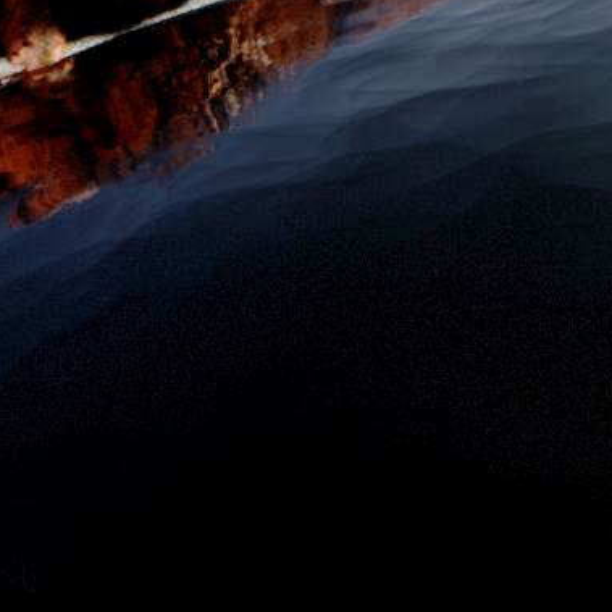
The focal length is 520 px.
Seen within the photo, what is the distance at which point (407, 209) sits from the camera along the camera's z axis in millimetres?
11698

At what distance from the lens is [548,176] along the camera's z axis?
11.7 meters

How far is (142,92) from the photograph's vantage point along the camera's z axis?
23671mm

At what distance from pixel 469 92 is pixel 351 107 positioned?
11.3 ft

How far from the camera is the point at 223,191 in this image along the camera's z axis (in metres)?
14.0

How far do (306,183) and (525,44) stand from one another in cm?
994

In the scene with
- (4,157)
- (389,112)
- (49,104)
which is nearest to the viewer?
(389,112)

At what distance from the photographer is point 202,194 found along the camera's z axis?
14.1 meters

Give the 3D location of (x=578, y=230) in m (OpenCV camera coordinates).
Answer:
(4.90, -1.37, 10.09)

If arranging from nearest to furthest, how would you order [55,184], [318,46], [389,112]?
[389,112]
[55,184]
[318,46]

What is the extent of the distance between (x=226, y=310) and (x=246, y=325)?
0.67 metres

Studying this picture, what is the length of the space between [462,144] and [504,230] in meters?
3.96

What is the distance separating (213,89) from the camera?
71.0 feet

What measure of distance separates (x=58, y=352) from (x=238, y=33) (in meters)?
24.7

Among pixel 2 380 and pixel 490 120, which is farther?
pixel 490 120

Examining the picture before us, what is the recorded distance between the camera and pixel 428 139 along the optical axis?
14076 mm

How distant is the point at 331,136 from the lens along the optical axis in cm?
1545

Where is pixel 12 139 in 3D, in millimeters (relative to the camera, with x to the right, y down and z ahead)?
(-13236, -7452, 22264)

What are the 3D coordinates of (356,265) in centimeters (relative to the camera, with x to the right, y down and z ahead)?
(92, -79, 1041)

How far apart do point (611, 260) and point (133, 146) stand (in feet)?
50.5

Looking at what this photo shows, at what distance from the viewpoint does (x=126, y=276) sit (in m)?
11.6

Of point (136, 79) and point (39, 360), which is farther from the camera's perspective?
point (136, 79)
